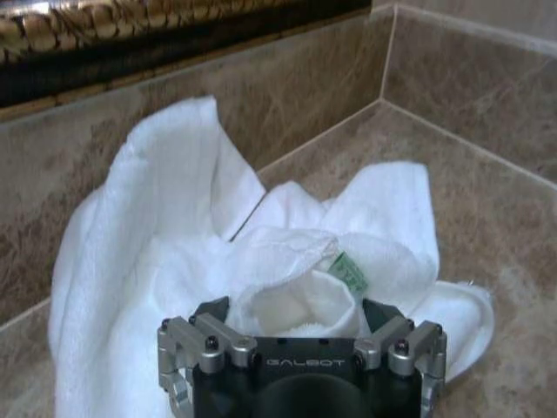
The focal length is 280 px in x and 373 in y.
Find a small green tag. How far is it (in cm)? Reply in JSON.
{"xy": [343, 269], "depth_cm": 19.1}
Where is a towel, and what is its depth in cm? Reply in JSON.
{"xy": [150, 252], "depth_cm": 22.4}
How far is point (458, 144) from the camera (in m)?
0.442
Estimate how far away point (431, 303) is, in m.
0.201
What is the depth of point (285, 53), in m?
0.330
